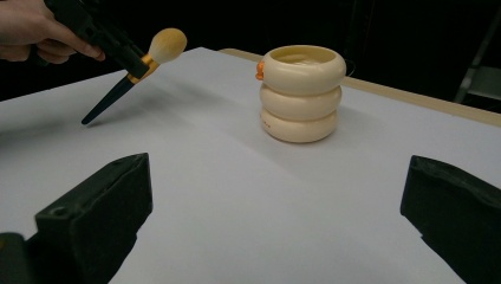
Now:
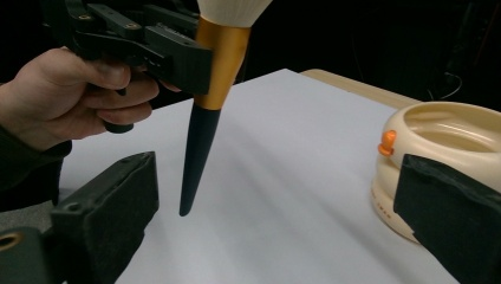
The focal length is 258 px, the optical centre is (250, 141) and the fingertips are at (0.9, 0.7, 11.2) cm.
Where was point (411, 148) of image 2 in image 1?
[276, 71]
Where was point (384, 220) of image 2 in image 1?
[267, 131]
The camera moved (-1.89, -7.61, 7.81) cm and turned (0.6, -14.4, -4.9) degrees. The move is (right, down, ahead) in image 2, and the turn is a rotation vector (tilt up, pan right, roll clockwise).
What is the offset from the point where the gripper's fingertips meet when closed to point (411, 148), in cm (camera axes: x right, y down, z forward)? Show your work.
Same point in image 1: (276, 71)
Lens distortion: small
Corrected for the turn = (276, 71) rotated by (-0.6, 14.4, 4.9) degrees = (351, 75)
Disparity in y = 75 − 148 = -73 px
Pixels from centre = 75 − 141 = -66 px
Depth = (focal length × move down − pixels from centre × move ahead) ÷ disparity = (258 × (-7.61) − (-66) × 7.81) ÷ (-73) = (-1963.38 − (-515.46)) ÷ (-73) = -1447.92 ÷ (-73) = 19.8 cm
Right of the camera ≈ 12.6 cm
Down from the camera ≈ 0.5 cm
Offset = (right, down, depth) − fingertips = (12.6, 0.5, 19.8) − (0.9, 0.7, 11.2) = (11.7, -0.2, 8.6) cm
Is that point where the fingertips would close? no
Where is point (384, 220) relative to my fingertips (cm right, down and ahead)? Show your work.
Same point in image 1: (267, 131)
Lens distortion: small
Corrected for the turn = (267, 131) rotated by (-0.6, 14.4, 4.9) degrees = (335, 138)
Disparity in y = 138 − 220 = -82 px
Pixels from centre = 138 − 141 = -3 px
Depth = (focal length × move down − pixels from centre × move ahead) ÷ disparity = (258 × (-7.61) − (-3) × 7.81) ÷ (-82) = (-1963.38 − (-23.43)) ÷ (-82) = -1939.95 ÷ (-82) = 23.7 cm
Right of the camera ≈ 12.5 cm
Down from the camera ≈ 7.3 cm
Offset = (right, down, depth) − fingertips = (12.5, 7.3, 23.7) − (0.9, 0.7, 11.2) = (11.6, 6.6, 12.5) cm
Is that point where the fingertips would close? no
